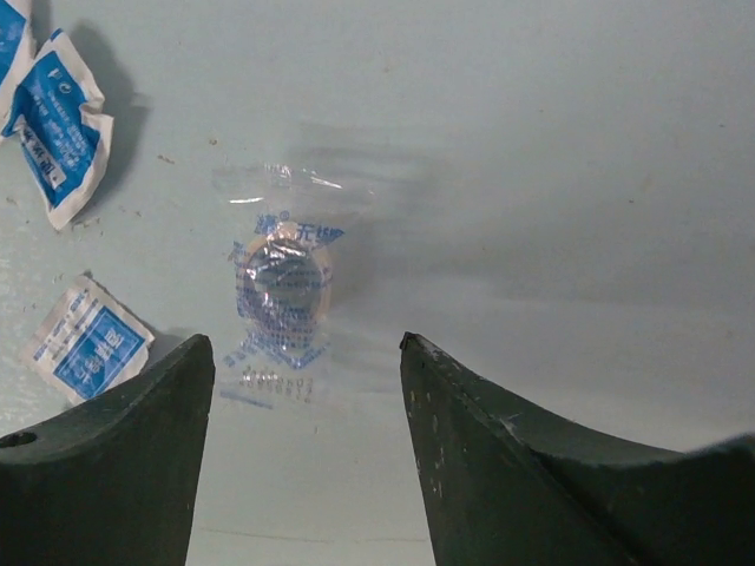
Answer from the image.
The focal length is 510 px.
### With col = 1 - int(2 * x / width), which index would the packet at x=85, y=350 get, column 1 or column 0? Return JSON.
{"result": "column 1"}

### To slide the packet at x=85, y=350 toward the tape roll, which way do I push it, right or left, from the camera's view? Return JSON.
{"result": "right"}

